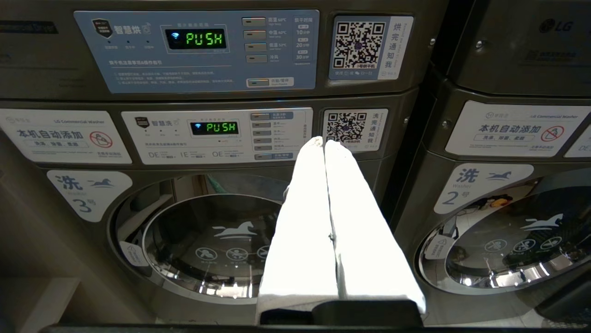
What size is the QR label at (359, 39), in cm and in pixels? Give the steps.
Real size ~ 6.1 cm
Edge pixels: (359, 21), (359, 68)
Size in the image = 68 - 21 = 47 px
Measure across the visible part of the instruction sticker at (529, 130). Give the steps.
Real size ~ 19.8 cm
Edge pixels: (454, 127), (572, 132)
Size in the image = sqrt((572 - 454)**2 + (132 - 127)**2) = 118 px
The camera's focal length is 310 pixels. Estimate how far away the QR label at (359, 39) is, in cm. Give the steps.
Depth = focal length * real size / size in the image = 310 * 6.1 / 47 = 40.2 cm
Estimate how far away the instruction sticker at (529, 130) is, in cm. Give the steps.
Depth = focal length * real size / size in the image = 310 * 19.8 / 118 = 52.0 cm
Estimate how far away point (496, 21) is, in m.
0.401
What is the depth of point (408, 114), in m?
0.512
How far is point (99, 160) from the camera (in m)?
0.513
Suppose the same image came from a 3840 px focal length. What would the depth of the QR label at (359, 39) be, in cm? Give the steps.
Depth = focal length * real size / size in the image = 3840 * 6.1 / 47 = 498.4 cm
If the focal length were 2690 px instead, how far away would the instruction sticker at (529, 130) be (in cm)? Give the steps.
Depth = focal length * real size / size in the image = 2690 * 19.8 / 118 = 451.4 cm
